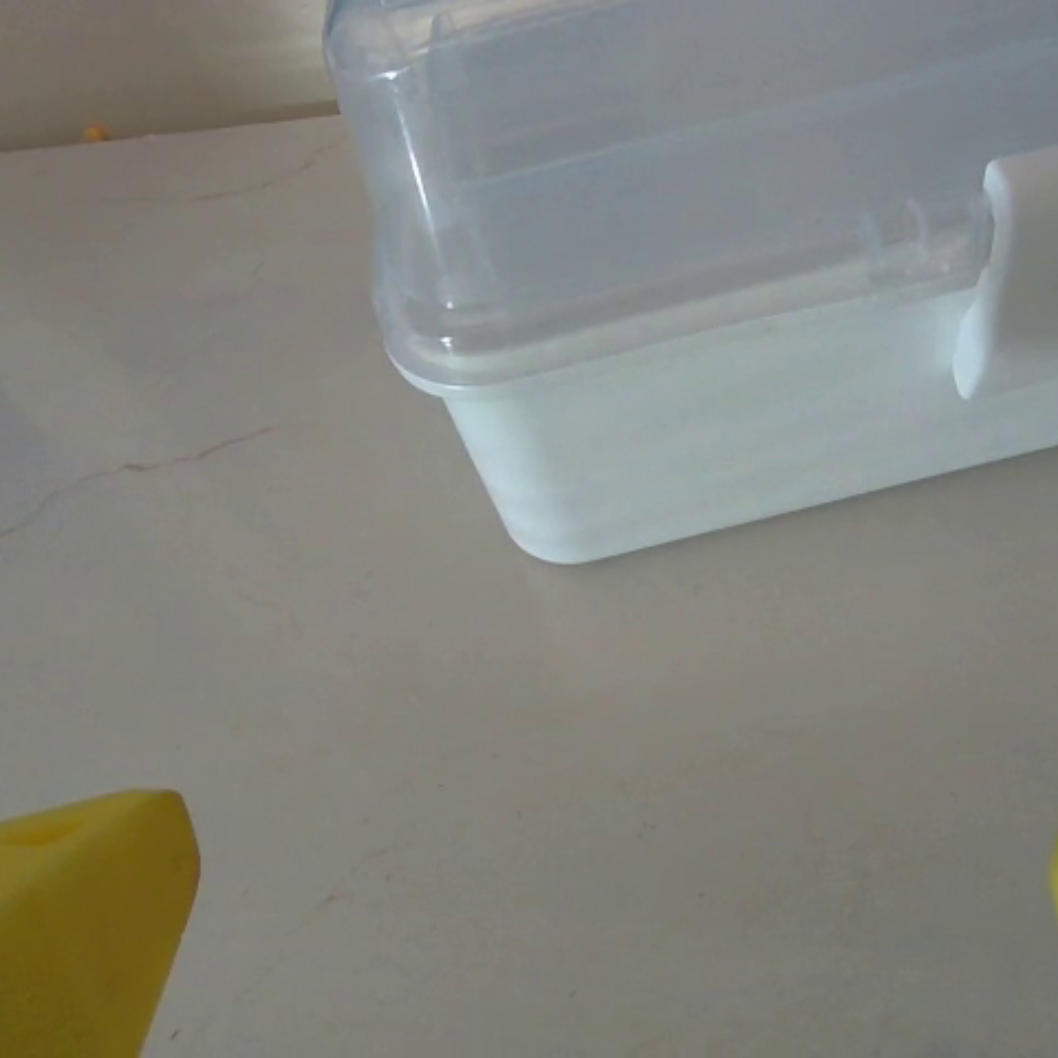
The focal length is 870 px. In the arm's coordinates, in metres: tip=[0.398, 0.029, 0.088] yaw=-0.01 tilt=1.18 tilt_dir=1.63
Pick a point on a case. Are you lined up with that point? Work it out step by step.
Case: at (792, 375)
Spot straight below the gripper: (687, 994)
Offset right in the image ≈ 0.030 m
Offset up in the image ≈ 0.099 m
Image right, in the arm's axes = (cos(yaw), sin(yaw)) = (cos(-0.01), sin(-0.01)) = (1.000, -0.010)
Image up, in the arm's axes = (-sin(yaw), cos(yaw)) = (0.010, 1.000)
Move = offset right * image right + offset up * image up = 0.030 * (1.000, -0.010) + 0.099 * (0.010, 1.000) = (0.031, 0.099) m
New position = tip + move = (0.398, 0.029) + (0.031, 0.099) = (0.429, 0.128) m
Length of the move = sqrt(0.031^2 + 0.099^2) = 0.104 m
Lined up (within 0.02 m)? 0.104 >= 0.02, so no
